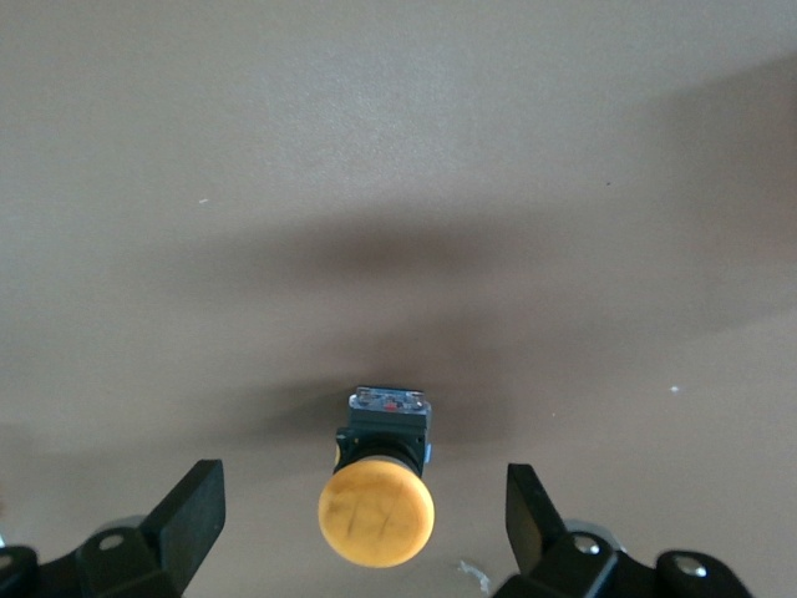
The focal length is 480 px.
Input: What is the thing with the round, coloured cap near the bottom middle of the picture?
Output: It looks like a yellow push button with a dark body and a clear end.
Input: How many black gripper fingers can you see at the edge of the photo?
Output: There are two black gripper fingers.
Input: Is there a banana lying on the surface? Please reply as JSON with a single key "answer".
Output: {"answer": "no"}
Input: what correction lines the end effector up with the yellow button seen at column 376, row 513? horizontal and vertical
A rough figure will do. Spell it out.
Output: Zero centimetres right / one centimetre down.
